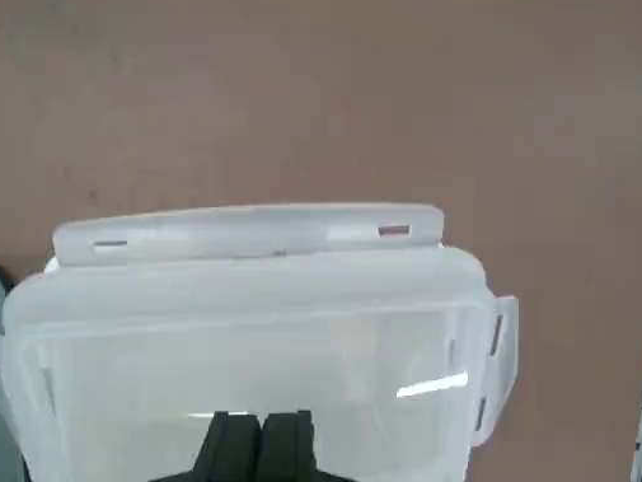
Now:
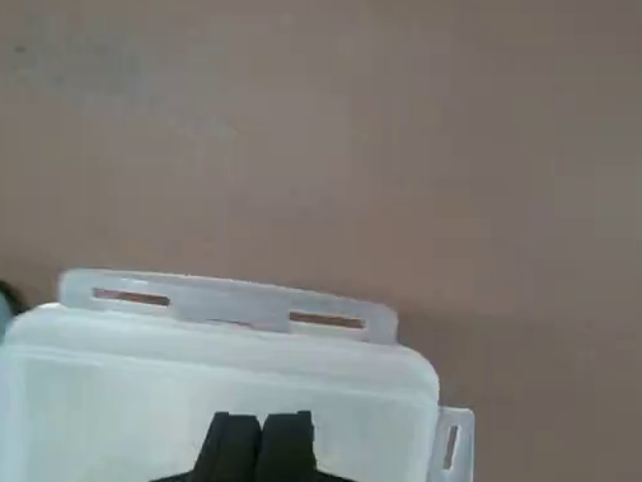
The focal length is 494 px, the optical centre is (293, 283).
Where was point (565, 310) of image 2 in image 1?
[536, 200]
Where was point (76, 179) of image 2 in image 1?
[50, 140]
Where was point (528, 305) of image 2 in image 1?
[504, 200]
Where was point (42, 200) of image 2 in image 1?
[16, 166]
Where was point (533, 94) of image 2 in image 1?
[481, 0]
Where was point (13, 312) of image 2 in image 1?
[7, 289]
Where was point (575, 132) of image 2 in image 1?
[522, 32]
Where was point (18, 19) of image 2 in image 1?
out of view
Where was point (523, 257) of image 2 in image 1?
[493, 156]
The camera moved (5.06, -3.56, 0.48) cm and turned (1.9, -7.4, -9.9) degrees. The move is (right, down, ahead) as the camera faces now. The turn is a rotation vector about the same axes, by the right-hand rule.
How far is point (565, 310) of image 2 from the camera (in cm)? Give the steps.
Same point in image 1: (536, 200)
Lens distortion: small
With the camera's turn undone = (536, 200) rotated by (-1.9, 7.4, 9.9) degrees = (630, 263)
Disparity in x = 630 - 565 = 65 px
Pixels from centre = 630 - 293 = 337 px
Depth = (focal length * move right - pixels from centre * move ahead) / disparity = (494 * 5.06 - 337 * 0.48) / 65 = (2499.64 - 161.76) / 65 = 2337.88 / 65 = 36.0 cm
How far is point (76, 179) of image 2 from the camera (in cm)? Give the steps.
Same point in image 1: (50, 140)
Lens distortion: small
With the camera's turn undone = (50, 140) rotated by (-1.9, 7.4, 9.9) degrees = (151, 132)
Disparity in x = 151 - 76 = 75 px
Pixels from centre = 151 - 293 = -142 px
Depth = (focal length * move right - pixels from centre * move ahead) / disparity = (494 * 5.06 - (-142) * 0.48) / 75 = (2499.64 - (-68.16)) / 75 = 2567.8 / 75 = 34.2 cm
